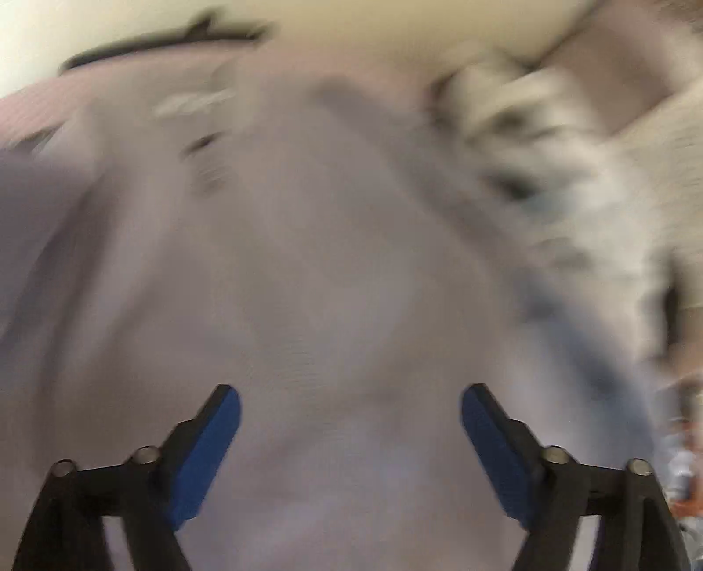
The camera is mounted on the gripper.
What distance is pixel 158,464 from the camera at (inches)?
Approximately 2.2 in
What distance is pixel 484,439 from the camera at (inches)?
Approximately 3.3 in
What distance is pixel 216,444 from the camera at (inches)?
Approximately 3.3 in
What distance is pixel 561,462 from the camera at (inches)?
Approximately 2.0 in
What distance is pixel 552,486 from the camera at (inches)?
Approximately 1.8 in
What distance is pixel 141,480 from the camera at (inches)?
Approximately 1.9 in
